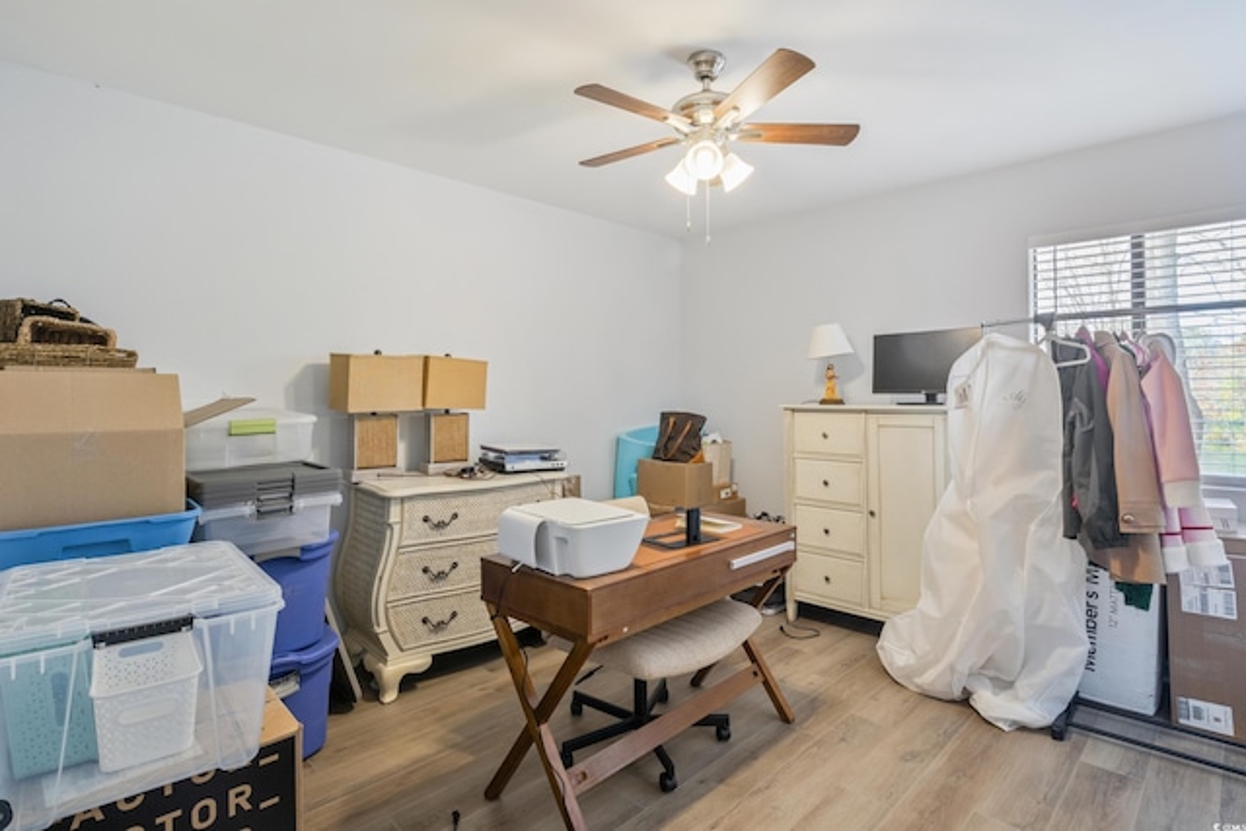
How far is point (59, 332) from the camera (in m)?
2.02
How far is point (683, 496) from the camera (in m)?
2.10
